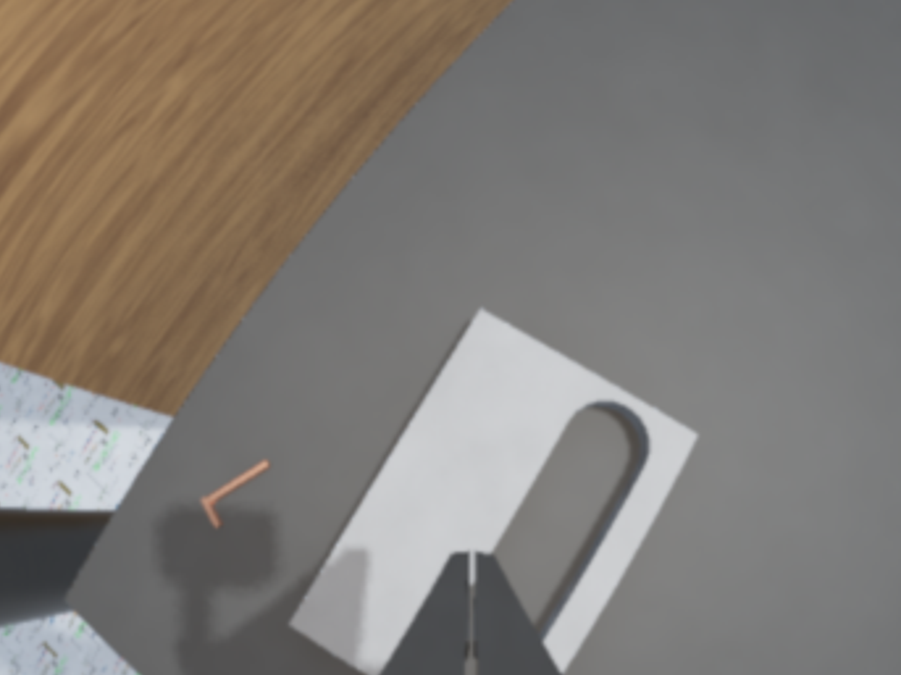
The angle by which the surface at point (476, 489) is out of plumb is 90 degrees.
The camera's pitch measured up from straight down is 15 degrees.
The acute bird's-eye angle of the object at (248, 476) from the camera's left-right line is 32 degrees.
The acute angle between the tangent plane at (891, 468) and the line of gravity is 90 degrees.
